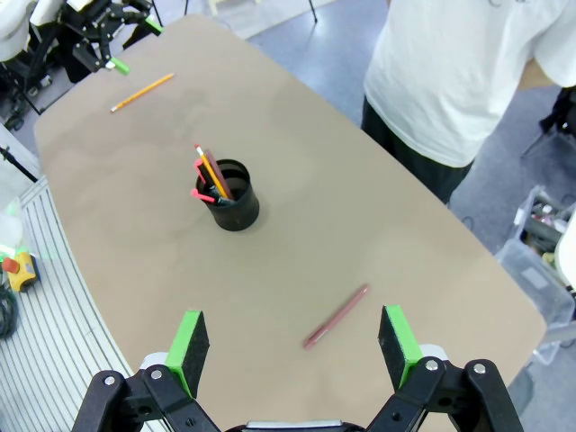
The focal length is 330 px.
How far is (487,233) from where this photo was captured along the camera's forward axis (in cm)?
145.3

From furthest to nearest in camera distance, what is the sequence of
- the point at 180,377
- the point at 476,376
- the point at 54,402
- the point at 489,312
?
the point at 54,402 > the point at 489,312 > the point at 180,377 > the point at 476,376

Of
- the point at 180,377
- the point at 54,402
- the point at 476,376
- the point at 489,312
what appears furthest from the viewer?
the point at 54,402

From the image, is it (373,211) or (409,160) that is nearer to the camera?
(373,211)

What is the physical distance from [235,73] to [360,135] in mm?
329

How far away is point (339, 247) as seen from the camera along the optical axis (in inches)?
20.77

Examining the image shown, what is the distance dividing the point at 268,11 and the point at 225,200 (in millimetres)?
2429

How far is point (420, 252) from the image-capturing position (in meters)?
0.514

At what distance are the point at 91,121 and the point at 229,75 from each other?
0.364 meters

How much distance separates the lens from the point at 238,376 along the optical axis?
0.460 meters

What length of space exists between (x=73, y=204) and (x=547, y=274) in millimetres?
1782

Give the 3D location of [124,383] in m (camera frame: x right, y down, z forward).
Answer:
(-0.054, 0.052, 0.089)

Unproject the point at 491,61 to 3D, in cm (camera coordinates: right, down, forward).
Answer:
(33.8, -27.1, 41.9)

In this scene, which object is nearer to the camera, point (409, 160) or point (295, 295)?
point (295, 295)

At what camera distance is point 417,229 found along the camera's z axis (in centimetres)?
52.8

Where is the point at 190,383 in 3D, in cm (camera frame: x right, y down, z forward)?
(-3.6, 5.9, 10.8)

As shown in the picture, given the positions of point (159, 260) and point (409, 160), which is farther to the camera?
point (409, 160)

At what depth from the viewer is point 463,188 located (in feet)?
5.074

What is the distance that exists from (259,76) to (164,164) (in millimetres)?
289

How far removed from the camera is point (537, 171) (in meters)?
1.556

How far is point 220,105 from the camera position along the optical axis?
660 mm

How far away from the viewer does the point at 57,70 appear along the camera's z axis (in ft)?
7.126

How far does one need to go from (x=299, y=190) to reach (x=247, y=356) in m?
0.292
